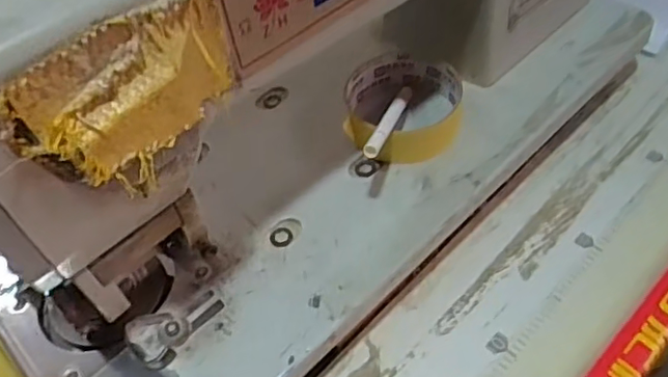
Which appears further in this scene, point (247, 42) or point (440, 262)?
point (440, 262)

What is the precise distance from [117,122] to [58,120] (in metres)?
0.02

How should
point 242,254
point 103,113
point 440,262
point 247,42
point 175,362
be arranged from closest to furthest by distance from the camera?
point 103,113 → point 247,42 → point 175,362 → point 242,254 → point 440,262

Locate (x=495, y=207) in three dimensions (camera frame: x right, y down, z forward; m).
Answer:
(0.118, 0.014, 0.450)

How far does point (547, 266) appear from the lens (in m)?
0.42

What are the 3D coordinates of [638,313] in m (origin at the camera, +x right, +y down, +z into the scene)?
(0.192, 0.078, 0.385)

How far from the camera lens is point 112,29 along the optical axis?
22.3 cm

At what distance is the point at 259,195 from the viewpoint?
41.5 cm

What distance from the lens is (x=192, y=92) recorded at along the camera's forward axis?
25.4 centimetres

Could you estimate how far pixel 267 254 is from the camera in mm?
380

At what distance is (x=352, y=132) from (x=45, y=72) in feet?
0.73

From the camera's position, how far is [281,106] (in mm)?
467

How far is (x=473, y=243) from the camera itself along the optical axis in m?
0.43

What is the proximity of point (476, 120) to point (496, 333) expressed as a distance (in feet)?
0.48

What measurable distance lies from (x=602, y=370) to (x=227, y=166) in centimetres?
27.3

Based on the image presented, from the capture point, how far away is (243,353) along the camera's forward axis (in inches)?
13.52

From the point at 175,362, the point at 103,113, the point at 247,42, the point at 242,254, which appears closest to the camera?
the point at 103,113

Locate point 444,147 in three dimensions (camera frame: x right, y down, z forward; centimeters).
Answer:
(7.6, -2.8, 42.0)

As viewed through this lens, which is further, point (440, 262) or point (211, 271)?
point (440, 262)

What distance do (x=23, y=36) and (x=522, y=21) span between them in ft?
1.11

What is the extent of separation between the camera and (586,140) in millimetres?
485

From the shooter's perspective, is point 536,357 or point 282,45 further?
point 536,357

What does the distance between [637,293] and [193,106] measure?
0.30 m
